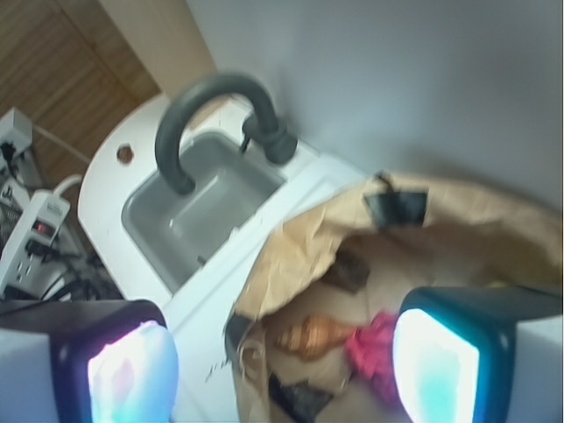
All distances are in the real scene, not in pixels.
The direct distance between the point at (469, 226) and the point at (501, 76) works out to 86 mm.
The camera depth at the point at (501, 76) is 141 mm.
The range from the camera to the point at (151, 245) is 373 mm.
Relative to the camera, the point at (469, 226) sits at a depth of 170 mm.
From where the picture was taken, the point at (144, 248) is about 364 mm away.
The point at (112, 246) is at a depth of 376 mm.
The point at (151, 245) and the point at (346, 372) sit about 274 mm from each other.
Measured from the camera, the point at (226, 111) is 427 mm away.
